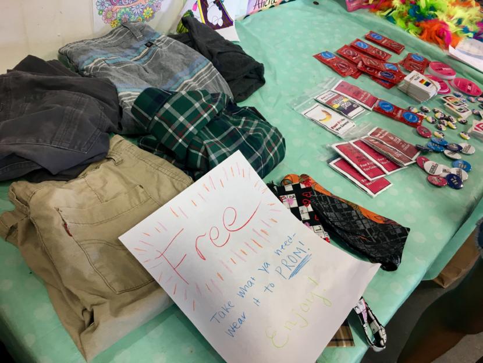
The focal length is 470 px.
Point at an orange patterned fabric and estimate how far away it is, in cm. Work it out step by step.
Pixel: (323, 190)
Edges: (285, 175), (396, 223)
Size in the image = √((396 - 285)² + (223 - 175)²) = 121 px
Actual size ≈ 22.8 cm
Depth = focal length × actual size / size in the image = 470 × 22.8 / 121 = 88.6 cm
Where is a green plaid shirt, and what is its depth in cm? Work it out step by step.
Pixel: (205, 131)
Edges: (132, 113), (284, 150)
Size in the image = √((284 - 132)² + (150 - 113)²) = 156 px
Actual size ≈ 27.5 cm
Depth = focal length × actual size / size in the image = 470 × 27.5 / 156 = 82.9 cm
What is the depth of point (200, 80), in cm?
100.5
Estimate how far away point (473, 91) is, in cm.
126.5
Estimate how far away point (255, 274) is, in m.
0.691
